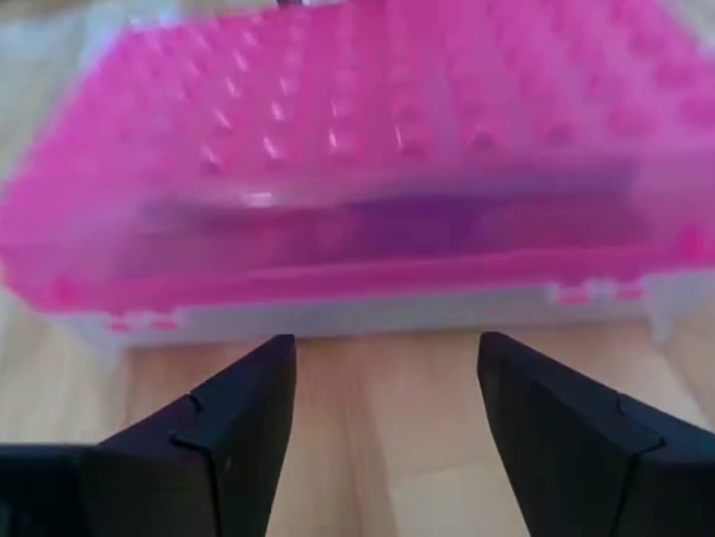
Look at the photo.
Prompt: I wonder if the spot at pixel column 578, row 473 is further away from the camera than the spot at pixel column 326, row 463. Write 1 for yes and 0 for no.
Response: 0

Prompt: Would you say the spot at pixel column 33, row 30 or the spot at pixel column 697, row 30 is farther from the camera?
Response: the spot at pixel column 33, row 30

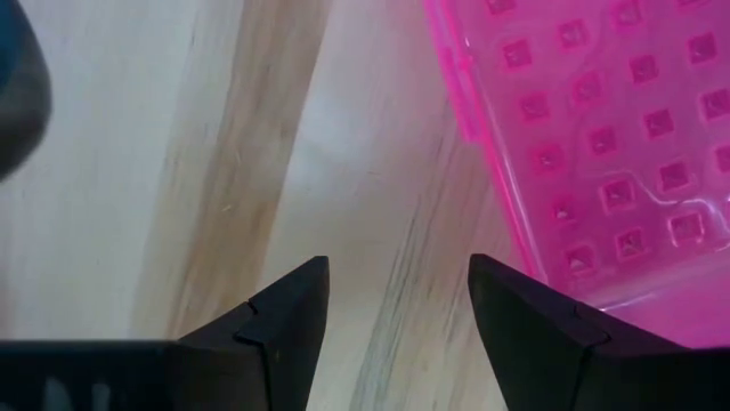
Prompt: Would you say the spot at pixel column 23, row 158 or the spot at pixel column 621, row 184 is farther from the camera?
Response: the spot at pixel column 23, row 158

